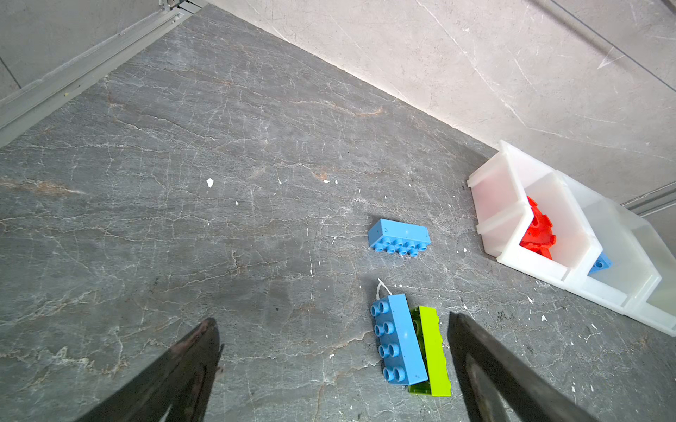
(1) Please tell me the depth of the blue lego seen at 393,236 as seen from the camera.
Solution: It's about 10.0 inches away.
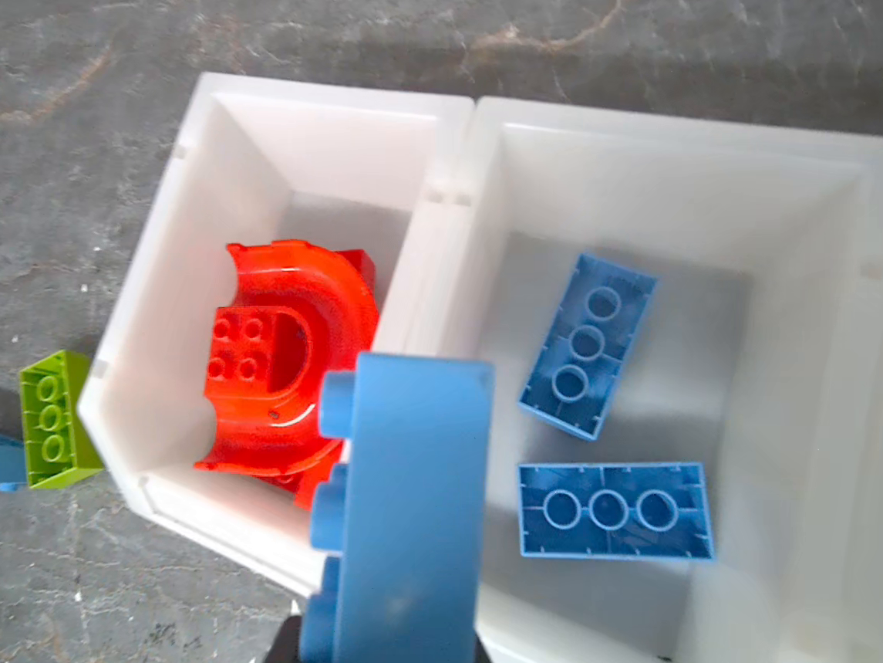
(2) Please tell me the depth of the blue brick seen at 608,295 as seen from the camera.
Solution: It's about 8.0 inches away.
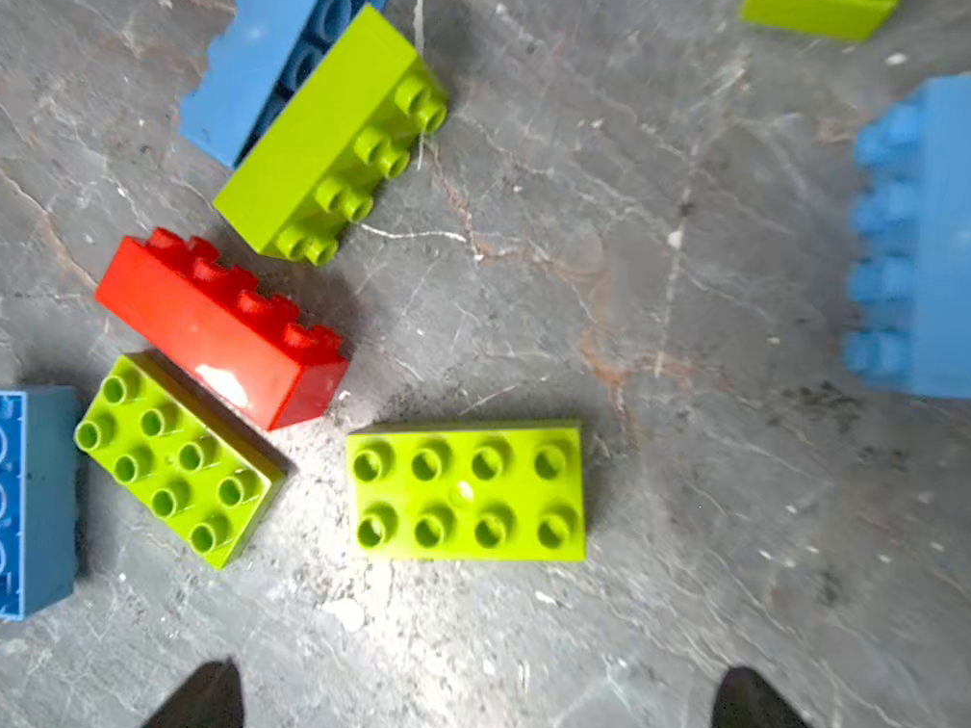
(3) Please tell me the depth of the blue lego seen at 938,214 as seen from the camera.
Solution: It's about 5.4 inches away.
